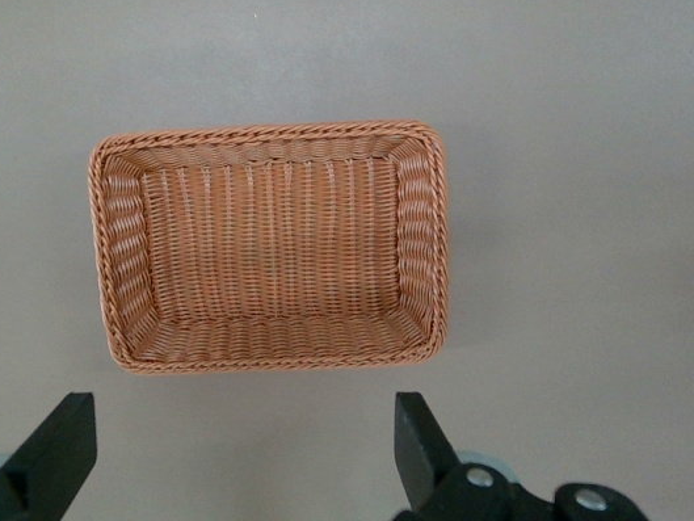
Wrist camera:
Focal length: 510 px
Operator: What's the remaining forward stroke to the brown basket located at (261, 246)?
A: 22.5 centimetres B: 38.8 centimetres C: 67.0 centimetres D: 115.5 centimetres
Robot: B: 38.8 centimetres
